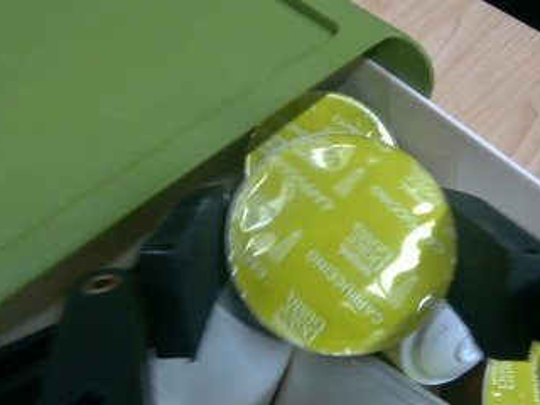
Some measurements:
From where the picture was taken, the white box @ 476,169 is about 11.2 cm away.
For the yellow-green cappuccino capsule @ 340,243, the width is 5.1 cm.
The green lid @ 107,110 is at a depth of 9.1 cm.
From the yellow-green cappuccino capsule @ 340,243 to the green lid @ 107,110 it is 6.6 cm.
